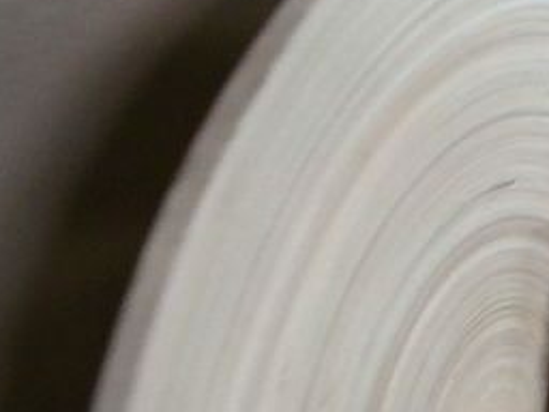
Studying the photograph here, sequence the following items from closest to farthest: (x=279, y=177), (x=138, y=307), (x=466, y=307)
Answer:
(x=138, y=307) < (x=279, y=177) < (x=466, y=307)

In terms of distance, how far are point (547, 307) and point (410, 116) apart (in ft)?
0.329

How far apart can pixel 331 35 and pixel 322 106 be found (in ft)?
0.035

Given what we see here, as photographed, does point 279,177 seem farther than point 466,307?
No

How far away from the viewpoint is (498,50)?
0.184m

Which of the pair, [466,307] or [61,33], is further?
[466,307]

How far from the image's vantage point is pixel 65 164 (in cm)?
13.9

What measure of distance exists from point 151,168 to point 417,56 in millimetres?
52

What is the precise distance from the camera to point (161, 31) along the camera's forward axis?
5.92 inches

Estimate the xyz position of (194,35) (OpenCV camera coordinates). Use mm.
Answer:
(-14, -29, 155)

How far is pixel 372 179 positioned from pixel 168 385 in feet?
0.209

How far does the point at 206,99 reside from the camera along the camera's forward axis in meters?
0.158

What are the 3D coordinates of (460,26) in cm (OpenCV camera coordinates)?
(3.7, -3.5, 16.7)

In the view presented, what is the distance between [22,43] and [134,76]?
20 mm

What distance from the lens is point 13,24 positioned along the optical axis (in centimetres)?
13.2

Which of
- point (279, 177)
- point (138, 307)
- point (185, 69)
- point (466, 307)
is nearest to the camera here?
point (138, 307)

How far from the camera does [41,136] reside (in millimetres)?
136

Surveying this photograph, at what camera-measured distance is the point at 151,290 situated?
0.353 feet

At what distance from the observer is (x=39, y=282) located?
0.136m

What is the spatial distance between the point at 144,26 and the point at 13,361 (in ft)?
0.192

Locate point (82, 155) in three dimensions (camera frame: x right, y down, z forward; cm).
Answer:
(-3.0, -0.8, 14.1)

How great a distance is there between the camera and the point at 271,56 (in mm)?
118

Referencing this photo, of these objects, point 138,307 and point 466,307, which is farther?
point 466,307
